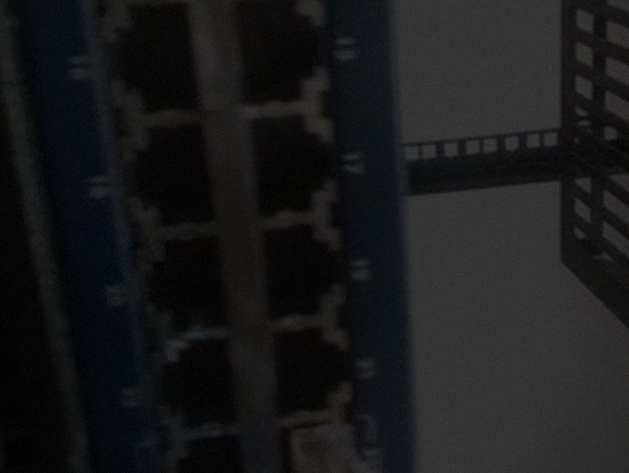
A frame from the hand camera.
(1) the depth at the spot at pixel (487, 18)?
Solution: Approximately 2.53 m
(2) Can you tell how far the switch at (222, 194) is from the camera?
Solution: Approximately 0.15 m
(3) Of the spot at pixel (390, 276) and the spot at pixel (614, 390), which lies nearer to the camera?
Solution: The spot at pixel (390, 276)
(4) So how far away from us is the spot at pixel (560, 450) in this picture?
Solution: Approximately 3.70 m
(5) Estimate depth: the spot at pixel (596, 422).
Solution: Approximately 3.69 m
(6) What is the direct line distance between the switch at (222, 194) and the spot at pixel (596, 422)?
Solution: Approximately 3.70 m
